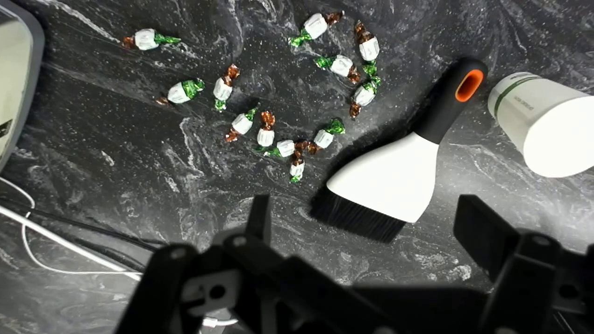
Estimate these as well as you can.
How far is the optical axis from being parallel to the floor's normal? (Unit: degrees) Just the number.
34
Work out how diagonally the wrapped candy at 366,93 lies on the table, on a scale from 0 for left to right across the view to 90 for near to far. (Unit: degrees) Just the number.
51
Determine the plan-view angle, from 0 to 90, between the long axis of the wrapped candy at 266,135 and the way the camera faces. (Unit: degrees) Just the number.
8
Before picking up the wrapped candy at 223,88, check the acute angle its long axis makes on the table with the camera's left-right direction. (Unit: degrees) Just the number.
64
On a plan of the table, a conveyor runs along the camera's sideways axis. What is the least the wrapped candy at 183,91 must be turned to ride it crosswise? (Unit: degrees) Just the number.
65
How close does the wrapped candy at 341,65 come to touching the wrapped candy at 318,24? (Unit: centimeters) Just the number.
2.2
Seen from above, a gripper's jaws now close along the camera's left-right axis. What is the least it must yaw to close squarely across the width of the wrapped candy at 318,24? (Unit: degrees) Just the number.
54
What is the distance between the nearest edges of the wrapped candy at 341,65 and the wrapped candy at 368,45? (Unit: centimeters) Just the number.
1.3
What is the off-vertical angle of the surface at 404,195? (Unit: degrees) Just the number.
89
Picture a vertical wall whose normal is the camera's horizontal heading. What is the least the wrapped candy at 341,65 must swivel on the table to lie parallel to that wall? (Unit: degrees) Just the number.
24
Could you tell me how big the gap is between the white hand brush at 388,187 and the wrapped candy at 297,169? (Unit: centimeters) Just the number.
3.4
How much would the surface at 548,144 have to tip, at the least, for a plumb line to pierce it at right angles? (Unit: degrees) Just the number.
4
